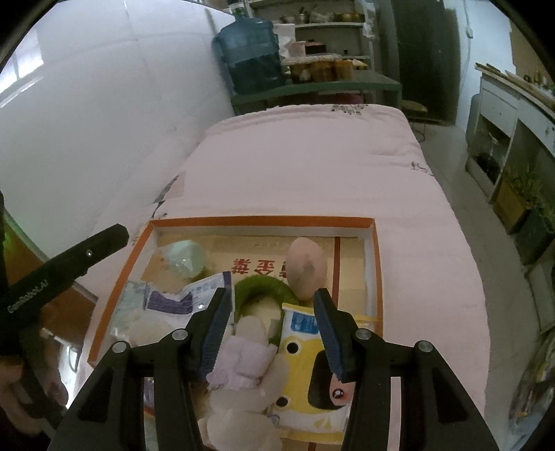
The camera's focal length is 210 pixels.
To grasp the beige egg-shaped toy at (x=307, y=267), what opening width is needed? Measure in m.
About 0.037 metres across.
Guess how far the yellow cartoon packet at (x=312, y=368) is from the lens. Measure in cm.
13.5 centimetres or so.
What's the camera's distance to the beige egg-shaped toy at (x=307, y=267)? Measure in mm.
The depth is 177 millimetres.
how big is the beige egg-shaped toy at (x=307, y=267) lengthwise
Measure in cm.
It comes to about 5.6 centimetres.
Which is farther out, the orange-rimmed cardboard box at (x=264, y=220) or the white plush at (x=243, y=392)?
The orange-rimmed cardboard box is farther.
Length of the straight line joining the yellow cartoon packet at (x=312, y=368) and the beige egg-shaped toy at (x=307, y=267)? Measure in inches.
I'd say 3.2 inches.
